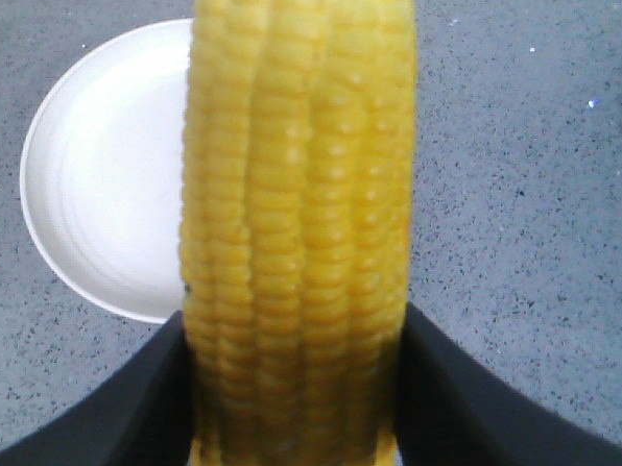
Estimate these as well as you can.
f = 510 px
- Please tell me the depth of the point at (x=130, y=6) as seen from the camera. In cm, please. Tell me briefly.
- Measured from the camera, the point at (x=130, y=6) is 37.3 cm away.
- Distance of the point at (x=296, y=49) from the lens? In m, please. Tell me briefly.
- Measured from the camera, the point at (x=296, y=49) is 0.083 m away.
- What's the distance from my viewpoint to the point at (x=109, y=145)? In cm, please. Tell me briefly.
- The camera is separated from the point at (x=109, y=145) by 32.8 cm.
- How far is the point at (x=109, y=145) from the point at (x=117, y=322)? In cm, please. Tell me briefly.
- The distance of the point at (x=109, y=145) from the point at (x=117, y=322) is about 11.4 cm.
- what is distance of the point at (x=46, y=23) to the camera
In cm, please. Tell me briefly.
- The estimated depth of the point at (x=46, y=23) from the camera is 36.5 cm.
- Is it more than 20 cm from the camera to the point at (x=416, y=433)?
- No
